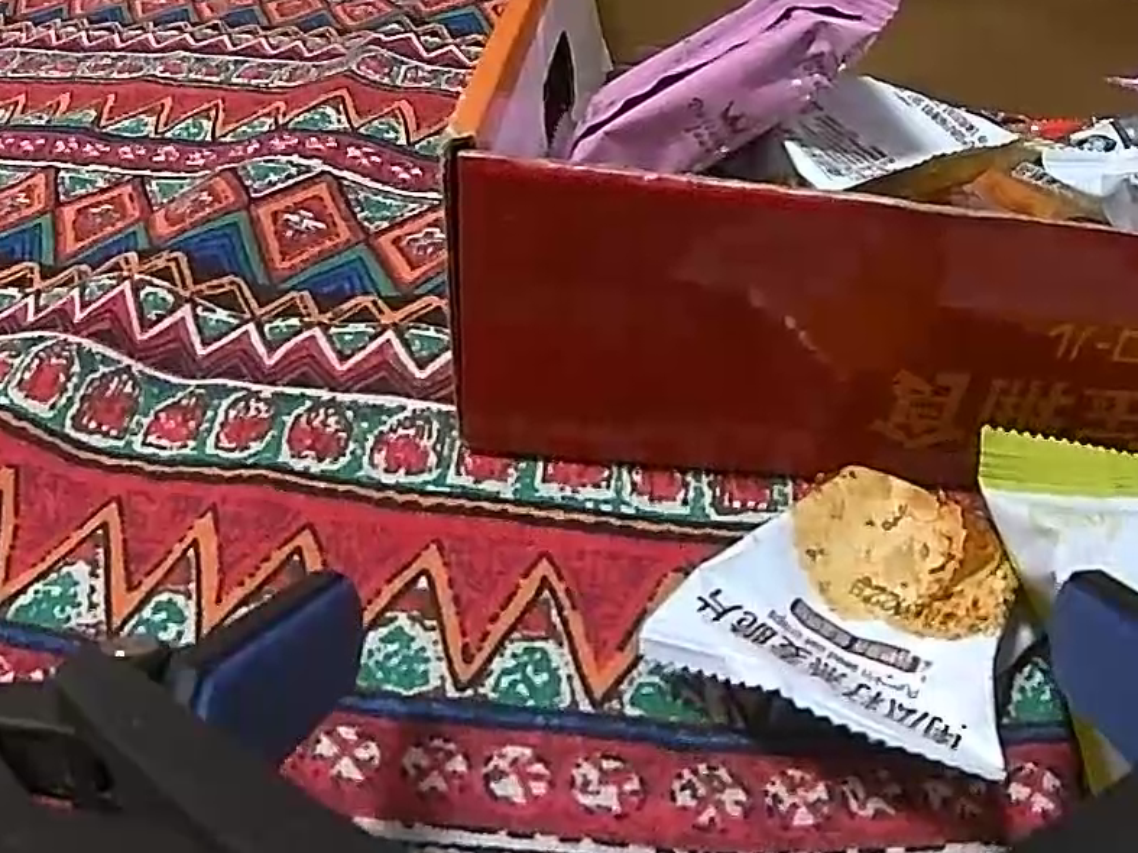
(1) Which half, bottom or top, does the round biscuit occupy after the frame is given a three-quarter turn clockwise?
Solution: top
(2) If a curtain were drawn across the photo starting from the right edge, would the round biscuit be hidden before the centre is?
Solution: yes
